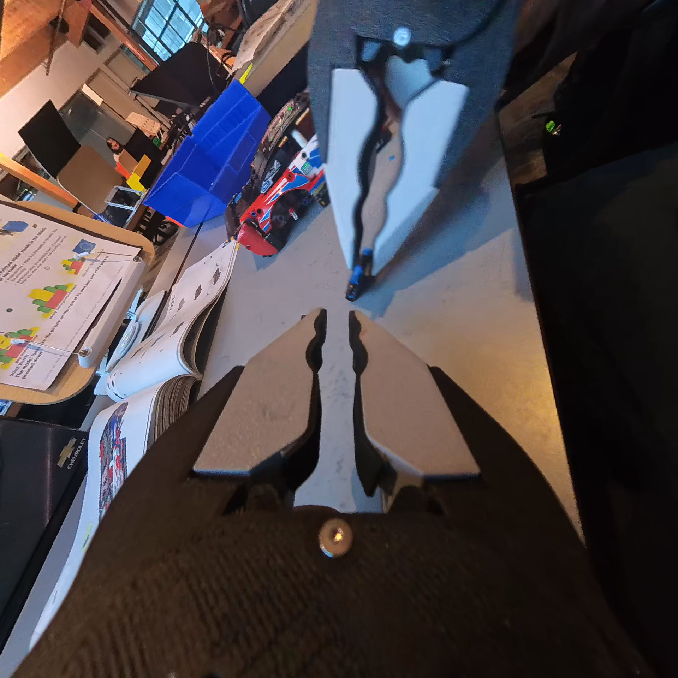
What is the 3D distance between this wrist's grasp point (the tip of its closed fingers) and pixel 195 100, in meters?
1.017

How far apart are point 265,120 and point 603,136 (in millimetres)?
698

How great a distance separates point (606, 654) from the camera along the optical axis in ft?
0.132

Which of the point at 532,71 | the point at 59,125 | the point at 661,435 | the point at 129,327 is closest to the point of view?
the point at 661,435

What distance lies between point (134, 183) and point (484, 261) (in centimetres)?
246.9

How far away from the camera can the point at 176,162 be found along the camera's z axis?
69.6 centimetres

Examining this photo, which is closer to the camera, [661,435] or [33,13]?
[661,435]

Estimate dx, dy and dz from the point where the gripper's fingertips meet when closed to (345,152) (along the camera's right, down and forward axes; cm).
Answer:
(0.4, -8.8, 0.4)

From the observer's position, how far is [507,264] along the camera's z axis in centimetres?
15.3

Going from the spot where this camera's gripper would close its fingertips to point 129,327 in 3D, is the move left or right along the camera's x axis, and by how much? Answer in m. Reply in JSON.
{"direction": "left", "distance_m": 0.474}

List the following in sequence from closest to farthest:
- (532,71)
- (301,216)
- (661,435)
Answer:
1. (661,435)
2. (532,71)
3. (301,216)

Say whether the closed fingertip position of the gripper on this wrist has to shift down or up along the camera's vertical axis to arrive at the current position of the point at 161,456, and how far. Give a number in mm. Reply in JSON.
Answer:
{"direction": "down", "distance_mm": 43}

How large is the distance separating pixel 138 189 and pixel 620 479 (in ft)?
8.056

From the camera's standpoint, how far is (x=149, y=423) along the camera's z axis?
0.874 ft

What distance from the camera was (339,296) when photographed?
0.760 ft

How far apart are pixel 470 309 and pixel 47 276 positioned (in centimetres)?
63.2

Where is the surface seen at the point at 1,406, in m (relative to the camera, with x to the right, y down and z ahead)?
(-0.901, 0.180, 0.761)

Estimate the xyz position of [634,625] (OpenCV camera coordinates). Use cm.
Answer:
(14.0, 13.6, 13.5)

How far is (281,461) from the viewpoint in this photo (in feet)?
0.219

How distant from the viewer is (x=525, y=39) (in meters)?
0.173

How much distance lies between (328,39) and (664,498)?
0.285 meters

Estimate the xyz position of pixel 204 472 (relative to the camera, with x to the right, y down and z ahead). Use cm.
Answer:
(-3.0, 3.0, 6.4)

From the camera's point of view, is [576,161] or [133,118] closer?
[576,161]

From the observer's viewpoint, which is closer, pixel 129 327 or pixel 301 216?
pixel 301 216

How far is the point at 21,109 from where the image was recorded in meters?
4.847

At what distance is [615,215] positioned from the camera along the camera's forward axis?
0.682 ft

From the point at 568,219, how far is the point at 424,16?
192 mm
